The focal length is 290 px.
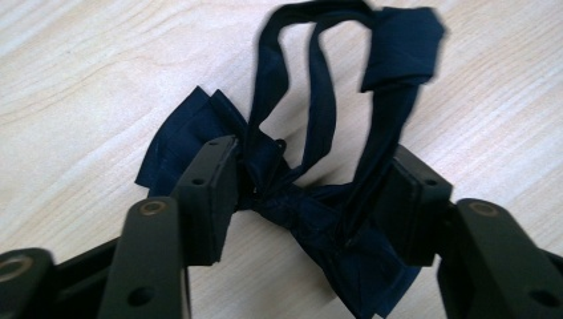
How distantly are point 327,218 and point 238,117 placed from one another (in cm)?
4.8

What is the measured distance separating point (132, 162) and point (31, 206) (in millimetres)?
48

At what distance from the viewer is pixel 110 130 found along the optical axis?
0.412ft

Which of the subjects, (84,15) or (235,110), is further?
(84,15)

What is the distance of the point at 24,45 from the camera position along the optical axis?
0.423 ft

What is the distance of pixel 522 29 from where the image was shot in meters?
0.126

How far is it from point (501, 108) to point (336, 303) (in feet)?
0.358

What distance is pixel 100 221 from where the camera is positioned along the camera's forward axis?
12.3 cm

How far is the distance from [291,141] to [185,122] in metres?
0.044

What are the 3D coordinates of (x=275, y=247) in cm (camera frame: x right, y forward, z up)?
(-0.3, 12.1, -3.7)

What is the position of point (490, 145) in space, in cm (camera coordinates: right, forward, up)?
(9.0, 12.3, 0.6)

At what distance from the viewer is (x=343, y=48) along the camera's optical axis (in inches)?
4.98

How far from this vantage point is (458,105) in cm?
12.4

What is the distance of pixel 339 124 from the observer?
124 mm

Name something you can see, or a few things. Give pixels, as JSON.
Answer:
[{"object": "dark navy bow tie", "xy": [299, 205]}]

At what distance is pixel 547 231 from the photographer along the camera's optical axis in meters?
0.120
